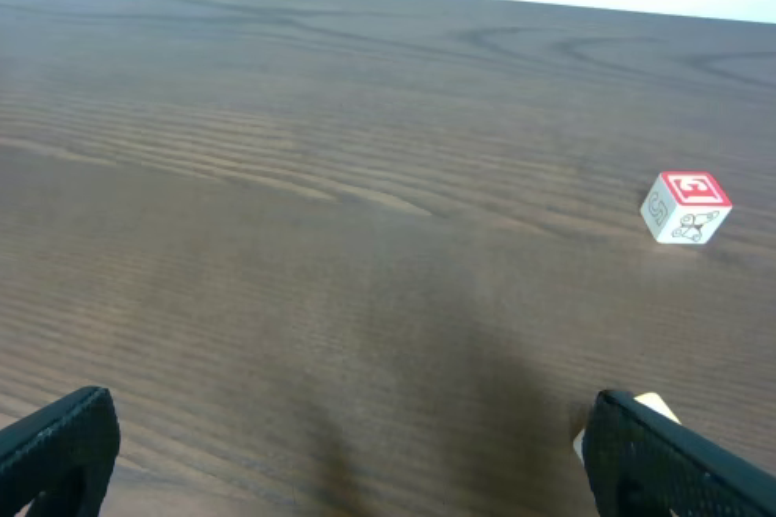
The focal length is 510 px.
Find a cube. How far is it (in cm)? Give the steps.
Position in the image: (685, 205)
Endpoints: (686, 172), (686, 242)
Size in pixels = 242 − 172 = 70 px
Real size ≈ 4.2 cm
Depth = focal length × real size / size in pixels = 510 × 4.2 / 70 = 30.6 cm
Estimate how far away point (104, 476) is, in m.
0.092
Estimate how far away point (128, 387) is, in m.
0.241
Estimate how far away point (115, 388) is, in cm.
24.0
